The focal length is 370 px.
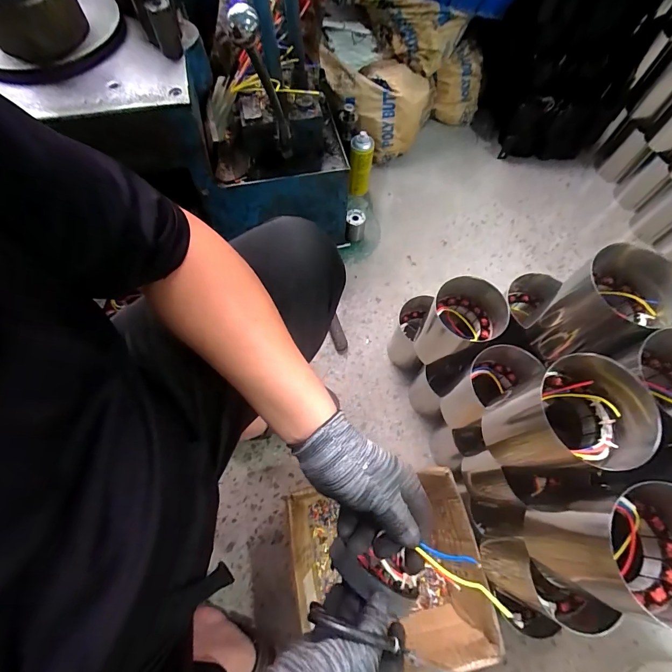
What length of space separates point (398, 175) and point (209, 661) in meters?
1.191

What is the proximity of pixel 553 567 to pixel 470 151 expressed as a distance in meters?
1.138

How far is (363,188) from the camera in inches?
41.03

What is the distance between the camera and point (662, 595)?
1.235 ft

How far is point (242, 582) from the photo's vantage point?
0.711 metres

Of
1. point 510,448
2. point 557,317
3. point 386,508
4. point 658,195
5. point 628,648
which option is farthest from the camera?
point 658,195

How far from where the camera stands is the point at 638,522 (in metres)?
0.413

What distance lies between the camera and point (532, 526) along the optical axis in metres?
0.504

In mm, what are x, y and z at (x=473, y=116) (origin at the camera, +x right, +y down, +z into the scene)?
(450, -722, 1223)

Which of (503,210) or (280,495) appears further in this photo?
(503,210)

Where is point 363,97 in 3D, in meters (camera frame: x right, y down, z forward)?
(0.075, -0.659, 1.028)

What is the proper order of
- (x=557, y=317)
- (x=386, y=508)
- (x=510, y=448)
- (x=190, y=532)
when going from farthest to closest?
(x=557, y=317) > (x=510, y=448) > (x=190, y=532) > (x=386, y=508)

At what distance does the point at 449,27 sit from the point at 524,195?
1.669ft

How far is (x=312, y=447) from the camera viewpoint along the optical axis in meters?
0.342

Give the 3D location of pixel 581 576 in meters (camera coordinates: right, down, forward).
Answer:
(0.273, 0.268, 0.415)

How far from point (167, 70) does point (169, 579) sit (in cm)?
75.7

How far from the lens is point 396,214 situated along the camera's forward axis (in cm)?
108.1

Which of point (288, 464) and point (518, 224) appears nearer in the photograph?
point (288, 464)

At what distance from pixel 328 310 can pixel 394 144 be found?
824 millimetres

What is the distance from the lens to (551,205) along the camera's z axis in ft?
3.629

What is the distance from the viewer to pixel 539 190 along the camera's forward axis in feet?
3.693

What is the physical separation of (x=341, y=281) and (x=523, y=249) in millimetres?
799

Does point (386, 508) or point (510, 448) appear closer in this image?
point (386, 508)
